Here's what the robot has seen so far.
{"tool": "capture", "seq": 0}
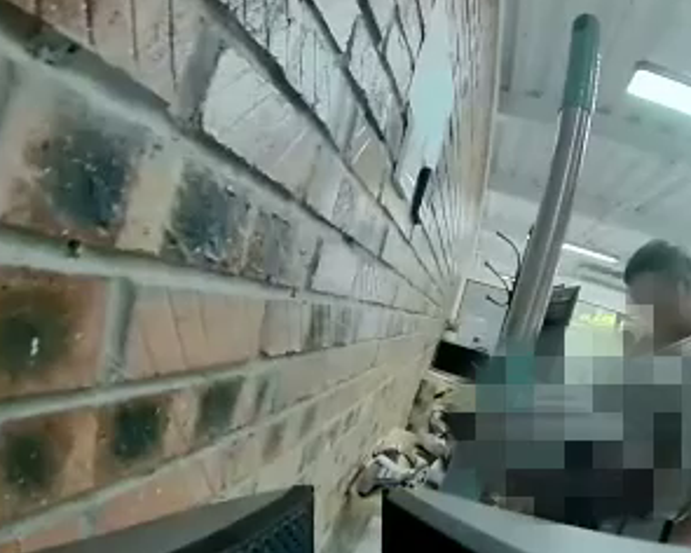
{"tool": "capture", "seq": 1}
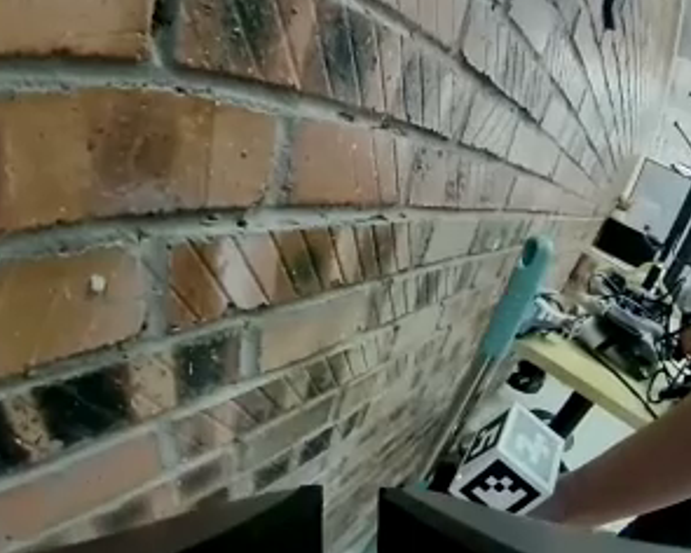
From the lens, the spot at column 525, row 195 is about 503 mm away.
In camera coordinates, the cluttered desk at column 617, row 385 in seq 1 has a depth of 678 mm.
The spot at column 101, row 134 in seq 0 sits 115 mm from the camera.
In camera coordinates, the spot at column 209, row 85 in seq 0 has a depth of 157 mm.
